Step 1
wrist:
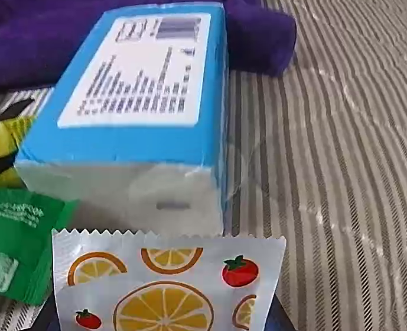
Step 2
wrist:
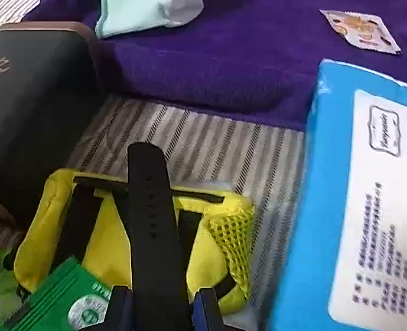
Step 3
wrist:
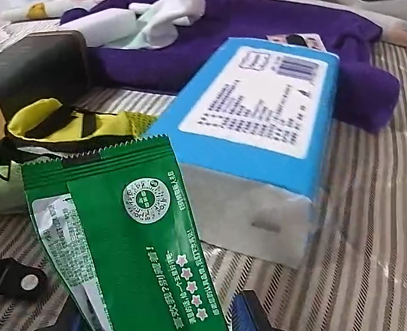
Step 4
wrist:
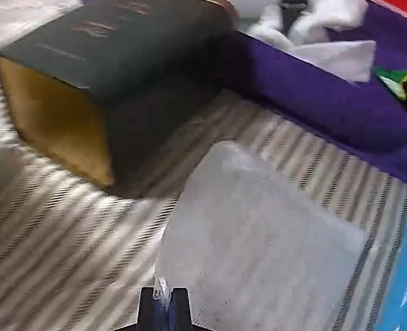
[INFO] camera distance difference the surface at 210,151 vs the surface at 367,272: 0.040m
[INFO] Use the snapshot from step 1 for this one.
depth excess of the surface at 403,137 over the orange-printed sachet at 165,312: 0.128m
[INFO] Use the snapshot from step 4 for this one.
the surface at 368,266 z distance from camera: 0.165m
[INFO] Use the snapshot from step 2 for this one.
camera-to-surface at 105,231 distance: 0.160m
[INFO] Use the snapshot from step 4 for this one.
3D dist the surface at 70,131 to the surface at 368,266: 0.157m
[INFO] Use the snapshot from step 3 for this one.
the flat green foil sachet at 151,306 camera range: 0.101m
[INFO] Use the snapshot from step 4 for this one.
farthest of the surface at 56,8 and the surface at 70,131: the surface at 56,8
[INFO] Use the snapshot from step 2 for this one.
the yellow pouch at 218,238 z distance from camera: 0.147m
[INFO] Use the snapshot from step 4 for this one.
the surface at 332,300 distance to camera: 0.151m
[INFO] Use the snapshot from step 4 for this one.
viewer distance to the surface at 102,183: 0.172m
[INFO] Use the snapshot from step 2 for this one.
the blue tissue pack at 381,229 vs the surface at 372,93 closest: the blue tissue pack at 381,229
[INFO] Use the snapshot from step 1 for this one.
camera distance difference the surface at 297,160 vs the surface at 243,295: 0.116m
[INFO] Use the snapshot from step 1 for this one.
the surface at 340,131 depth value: 0.232m
